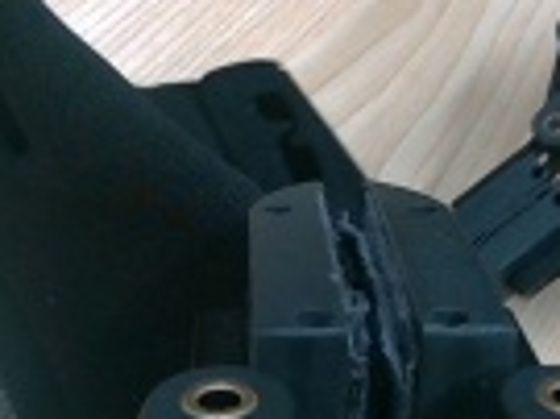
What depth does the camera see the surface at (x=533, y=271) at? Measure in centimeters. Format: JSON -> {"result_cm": 20.3}
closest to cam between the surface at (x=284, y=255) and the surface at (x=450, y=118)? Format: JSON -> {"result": "surface at (x=284, y=255)"}
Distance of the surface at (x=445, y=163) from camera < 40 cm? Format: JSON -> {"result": true}
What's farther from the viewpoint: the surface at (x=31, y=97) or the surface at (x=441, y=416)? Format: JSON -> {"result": "surface at (x=31, y=97)"}
